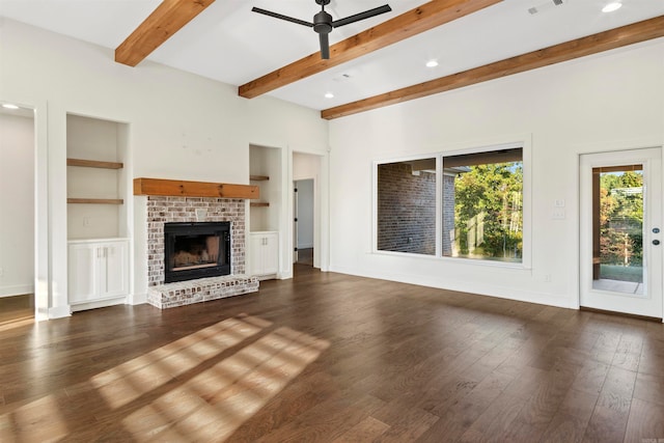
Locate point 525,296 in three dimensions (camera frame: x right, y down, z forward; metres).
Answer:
(2.74, 1.06, 5.14)

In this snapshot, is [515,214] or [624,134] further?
[515,214]

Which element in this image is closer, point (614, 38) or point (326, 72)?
point (614, 38)

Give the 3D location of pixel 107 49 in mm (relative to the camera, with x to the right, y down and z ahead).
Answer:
(-2937, -2252, 4746)

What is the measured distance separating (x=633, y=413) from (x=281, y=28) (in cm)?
463

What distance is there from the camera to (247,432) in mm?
2070

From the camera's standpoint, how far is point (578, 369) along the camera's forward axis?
2.90 metres

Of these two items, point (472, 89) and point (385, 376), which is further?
point (472, 89)

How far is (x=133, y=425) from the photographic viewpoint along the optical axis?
2.13 meters

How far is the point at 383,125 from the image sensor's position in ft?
22.4

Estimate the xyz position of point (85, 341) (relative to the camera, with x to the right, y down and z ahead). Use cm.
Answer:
(-239, 117, 353)

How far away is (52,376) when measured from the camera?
2.77 m

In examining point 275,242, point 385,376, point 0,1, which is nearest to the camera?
point 385,376

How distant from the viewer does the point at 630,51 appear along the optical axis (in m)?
4.32

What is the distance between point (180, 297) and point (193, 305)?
0.21 meters

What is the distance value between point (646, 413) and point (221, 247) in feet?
17.5

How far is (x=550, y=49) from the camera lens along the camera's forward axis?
4.55 meters

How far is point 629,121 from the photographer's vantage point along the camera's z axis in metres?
4.34

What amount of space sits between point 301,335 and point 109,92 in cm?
403

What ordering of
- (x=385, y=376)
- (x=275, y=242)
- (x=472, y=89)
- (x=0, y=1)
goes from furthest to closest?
(x=275, y=242)
(x=472, y=89)
(x=0, y=1)
(x=385, y=376)

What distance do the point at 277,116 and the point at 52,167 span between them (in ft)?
11.8

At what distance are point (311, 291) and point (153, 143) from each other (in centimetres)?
322

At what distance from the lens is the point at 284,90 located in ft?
20.7
